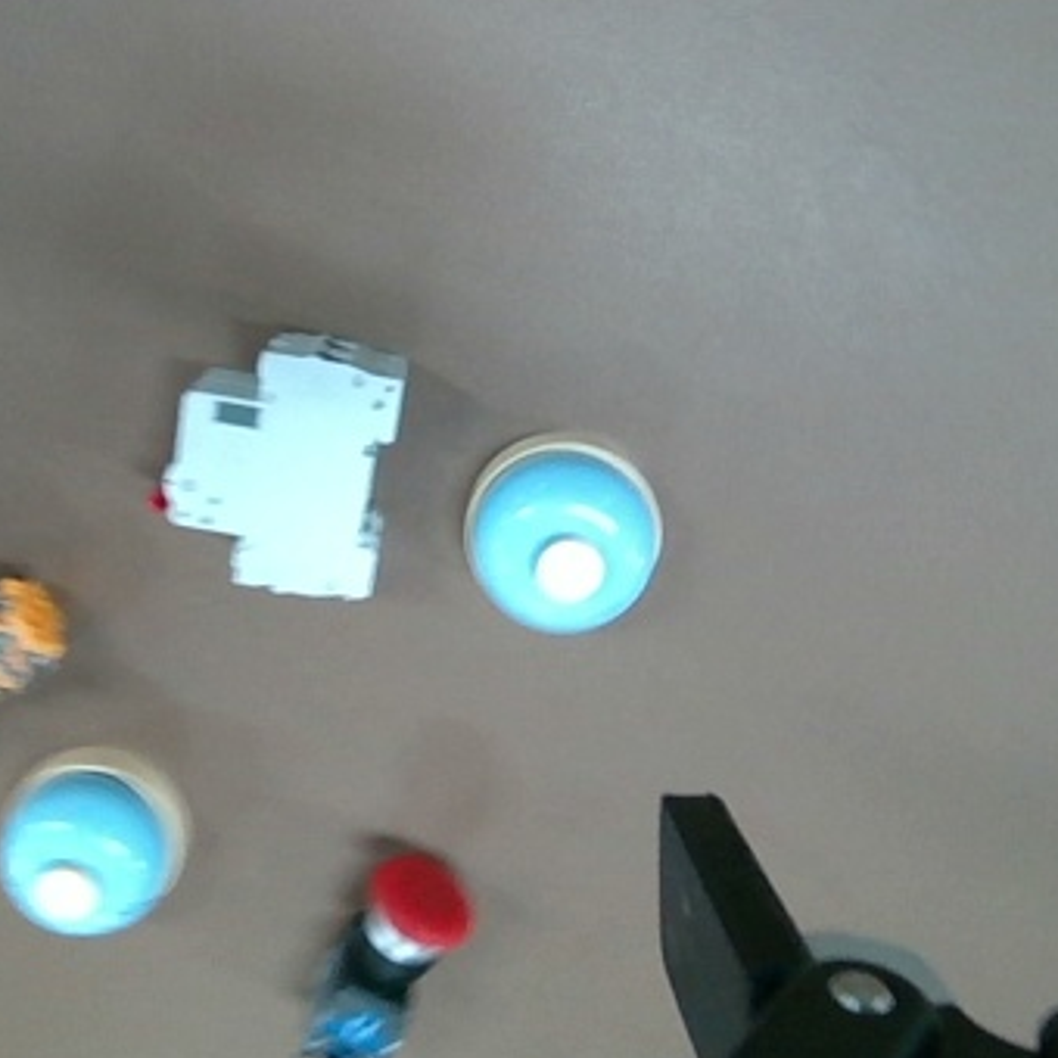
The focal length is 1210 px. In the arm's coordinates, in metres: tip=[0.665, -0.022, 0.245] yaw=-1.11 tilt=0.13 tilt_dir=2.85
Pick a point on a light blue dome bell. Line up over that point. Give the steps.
Light blue dome bell: at (558, 518)
Spot straight below the gripper: (408, 407)
Gap right in the picture ≈ 0.048 m
Gap up in the picture ≈ -0.028 m
Picture right, in the arm's axes = (cos(yaw), sin(yaw)) = (cos(-1.11), sin(-1.11)) = (0.445, -0.896)
Picture up, in the arm's axes = (-sin(yaw), cos(yaw)) = (0.896, 0.445)
Move = gap right × picture right + gap up × picture up = 0.048 × (0.445, -0.896) + (-0.028) × (0.896, 0.445) = (-0.004, -0.055) m
Target = tip + move = (0.665, -0.022) + (-0.004, -0.055) = (0.661, -0.077) m
Distance to move = √((-0.004)² + (-0.055)²) = 0.055 m
Lined up before the move (within 0.02 m)? 0.055 ≥ 0.02, so no
